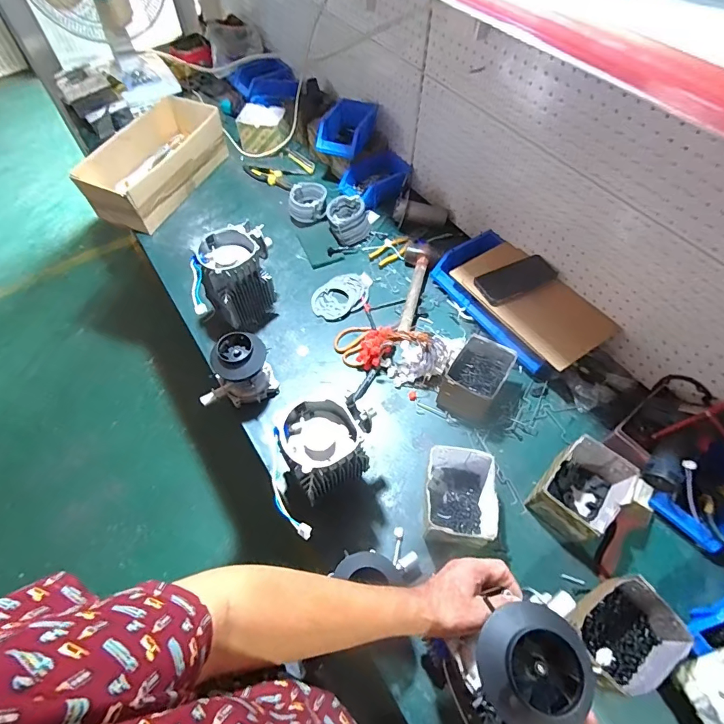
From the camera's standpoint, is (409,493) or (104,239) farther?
(104,239)

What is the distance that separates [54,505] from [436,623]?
1581mm

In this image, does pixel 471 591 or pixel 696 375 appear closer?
pixel 471 591

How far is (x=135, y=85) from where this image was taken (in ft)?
5.154

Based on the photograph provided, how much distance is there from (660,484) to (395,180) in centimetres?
93.9

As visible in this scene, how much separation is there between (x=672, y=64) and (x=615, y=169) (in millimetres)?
419

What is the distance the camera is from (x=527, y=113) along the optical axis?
0.843 meters

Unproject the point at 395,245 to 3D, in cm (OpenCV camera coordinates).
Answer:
(8.7, -30.7, 112.9)

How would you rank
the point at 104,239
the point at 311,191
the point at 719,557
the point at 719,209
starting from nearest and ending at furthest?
the point at 719,209, the point at 719,557, the point at 311,191, the point at 104,239

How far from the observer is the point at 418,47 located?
98.6 centimetres

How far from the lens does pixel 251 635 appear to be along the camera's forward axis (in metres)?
0.351

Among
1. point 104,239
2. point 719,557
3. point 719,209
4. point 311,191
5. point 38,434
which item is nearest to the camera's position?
point 719,209

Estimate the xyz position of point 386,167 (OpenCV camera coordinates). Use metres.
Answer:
(0.069, -0.556, 1.222)

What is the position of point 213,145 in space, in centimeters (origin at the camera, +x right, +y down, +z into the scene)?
(-46.1, -67.3, 130.8)

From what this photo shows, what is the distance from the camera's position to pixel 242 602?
0.353 meters

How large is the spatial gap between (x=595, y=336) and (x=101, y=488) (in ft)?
5.295

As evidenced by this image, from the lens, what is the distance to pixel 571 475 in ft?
2.662

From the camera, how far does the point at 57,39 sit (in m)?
1.917

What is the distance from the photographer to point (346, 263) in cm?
112.0

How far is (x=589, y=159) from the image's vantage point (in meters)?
0.784

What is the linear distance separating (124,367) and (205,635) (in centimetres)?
165.5

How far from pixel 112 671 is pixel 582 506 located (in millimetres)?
794

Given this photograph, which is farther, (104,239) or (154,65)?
(104,239)
